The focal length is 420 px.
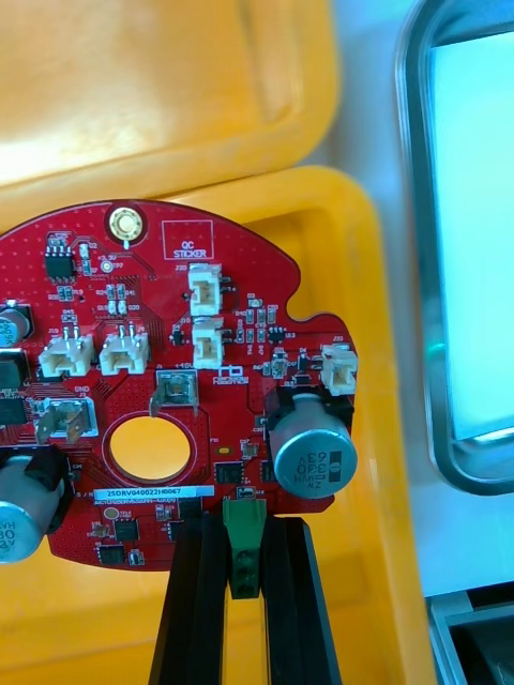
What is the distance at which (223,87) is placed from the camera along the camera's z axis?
198mm

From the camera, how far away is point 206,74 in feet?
0.644

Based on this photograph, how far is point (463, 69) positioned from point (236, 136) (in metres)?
0.131

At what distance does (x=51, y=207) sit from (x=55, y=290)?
77mm

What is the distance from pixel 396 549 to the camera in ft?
0.657

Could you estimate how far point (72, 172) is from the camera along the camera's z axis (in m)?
0.147

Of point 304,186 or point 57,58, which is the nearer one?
point 304,186

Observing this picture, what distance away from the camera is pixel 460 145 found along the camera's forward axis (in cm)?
20.7

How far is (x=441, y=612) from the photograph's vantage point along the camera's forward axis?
0.294 m

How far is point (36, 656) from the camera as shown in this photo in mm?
296

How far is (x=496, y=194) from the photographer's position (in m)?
0.215

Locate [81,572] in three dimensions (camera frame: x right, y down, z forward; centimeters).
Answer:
(-11.0, 16.0, 27.8)

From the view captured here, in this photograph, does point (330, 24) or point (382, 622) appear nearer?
point (330, 24)

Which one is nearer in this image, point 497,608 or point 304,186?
point 304,186

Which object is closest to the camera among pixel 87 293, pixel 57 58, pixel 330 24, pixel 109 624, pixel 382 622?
pixel 87 293

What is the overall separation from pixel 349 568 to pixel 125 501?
23.7 centimetres

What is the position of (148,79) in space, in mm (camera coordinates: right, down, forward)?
(-46, -119, 197)

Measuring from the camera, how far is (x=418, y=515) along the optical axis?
275 millimetres

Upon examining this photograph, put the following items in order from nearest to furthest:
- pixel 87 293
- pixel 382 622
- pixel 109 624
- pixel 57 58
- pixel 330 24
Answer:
pixel 87 293, pixel 330 24, pixel 57 58, pixel 382 622, pixel 109 624

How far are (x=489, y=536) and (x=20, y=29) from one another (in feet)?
1.298

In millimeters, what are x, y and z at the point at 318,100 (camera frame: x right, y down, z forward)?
(24, -79, 142)

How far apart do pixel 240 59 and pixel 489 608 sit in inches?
15.05

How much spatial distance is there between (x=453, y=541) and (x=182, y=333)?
28.2 cm
